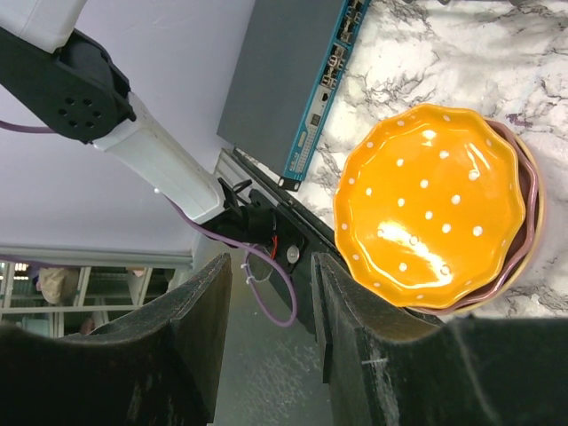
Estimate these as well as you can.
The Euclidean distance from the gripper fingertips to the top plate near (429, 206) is twenty-four centimetres.
